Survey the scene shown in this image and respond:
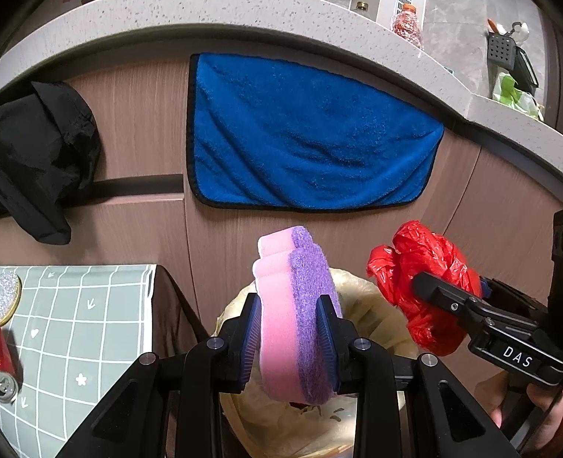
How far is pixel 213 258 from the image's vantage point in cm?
30.3

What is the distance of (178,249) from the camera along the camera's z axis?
279 mm

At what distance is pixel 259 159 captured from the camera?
9.10 inches

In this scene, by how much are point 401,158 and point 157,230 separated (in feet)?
1.124

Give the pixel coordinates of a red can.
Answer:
(0,364)

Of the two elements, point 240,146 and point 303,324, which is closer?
point 303,324

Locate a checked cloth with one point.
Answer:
[83, 324]

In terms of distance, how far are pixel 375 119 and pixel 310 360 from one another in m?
0.263

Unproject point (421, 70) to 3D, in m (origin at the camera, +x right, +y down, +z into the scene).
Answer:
(0.173, -0.204, 0.194)

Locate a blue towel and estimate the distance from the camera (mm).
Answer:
[309,138], 234 mm

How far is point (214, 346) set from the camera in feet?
0.239

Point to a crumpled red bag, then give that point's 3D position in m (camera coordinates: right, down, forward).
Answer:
(416, 272), at (0.097, 0.030, 0.141)

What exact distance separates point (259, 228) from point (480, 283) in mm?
255

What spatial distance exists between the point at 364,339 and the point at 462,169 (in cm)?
38.4

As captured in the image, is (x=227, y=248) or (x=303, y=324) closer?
(x=303, y=324)

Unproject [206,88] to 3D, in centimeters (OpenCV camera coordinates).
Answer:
(-7.0, -13.1, 17.4)

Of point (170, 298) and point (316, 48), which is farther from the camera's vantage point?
point (170, 298)

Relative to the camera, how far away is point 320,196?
0.283m

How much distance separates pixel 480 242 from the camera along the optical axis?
265 mm

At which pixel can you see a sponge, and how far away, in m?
[292,316], 0.105 m

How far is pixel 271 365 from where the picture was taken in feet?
0.328

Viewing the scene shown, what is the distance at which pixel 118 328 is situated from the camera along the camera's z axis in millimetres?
184

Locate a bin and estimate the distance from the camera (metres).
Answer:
(368,298), 0.287 metres
